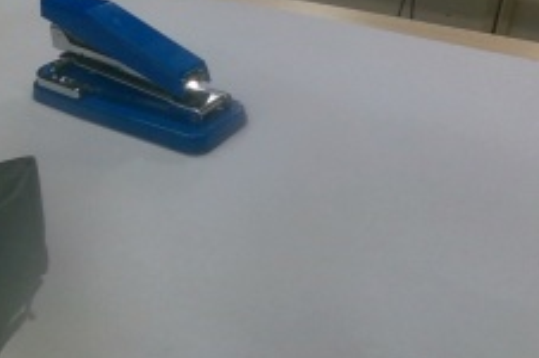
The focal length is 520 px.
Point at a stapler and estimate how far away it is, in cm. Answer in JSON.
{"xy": [127, 82], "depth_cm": 28.7}
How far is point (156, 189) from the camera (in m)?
0.240
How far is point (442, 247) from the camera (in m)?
0.206
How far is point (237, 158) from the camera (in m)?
0.261
